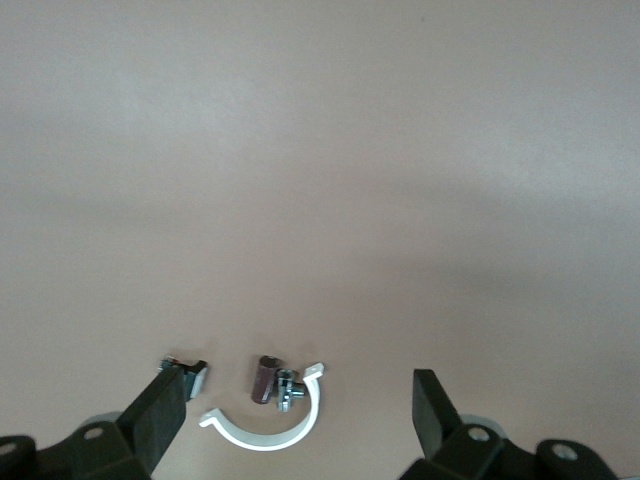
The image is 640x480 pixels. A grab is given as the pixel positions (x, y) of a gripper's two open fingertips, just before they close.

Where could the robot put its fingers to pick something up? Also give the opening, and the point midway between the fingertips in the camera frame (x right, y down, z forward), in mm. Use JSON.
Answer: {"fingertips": [[286, 420], [298, 444]], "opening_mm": 45, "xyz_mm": [-45, 281, 576]}

